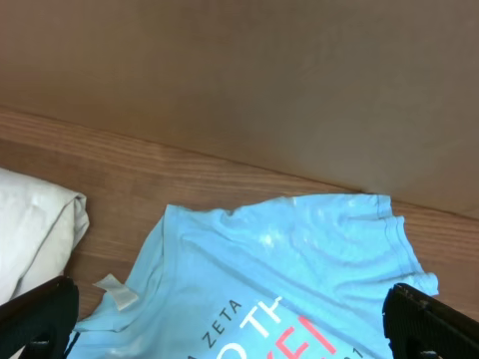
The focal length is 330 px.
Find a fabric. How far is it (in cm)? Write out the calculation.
Location: (262, 279)
Endpoints: (129, 276), (435, 276)
Size in the image = 435 - 129 = 306 px
Physical size ≈ 39.2 cm
Distance = focal length × physical size / size in the image = 330 × 39.2 / 306 = 42.3 cm
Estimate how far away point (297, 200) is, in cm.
44.7
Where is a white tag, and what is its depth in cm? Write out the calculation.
Location: (125, 297)
Endpoints: (104, 278), (129, 304)
Size in the image = √((129 - 104)² + (304 - 278)²) = 36 px
Physical size ≈ 4.3 cm
Distance = focal length × physical size / size in the image = 330 × 4.3 / 36 = 39.4 cm
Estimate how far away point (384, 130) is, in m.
0.31
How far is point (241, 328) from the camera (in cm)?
38.0
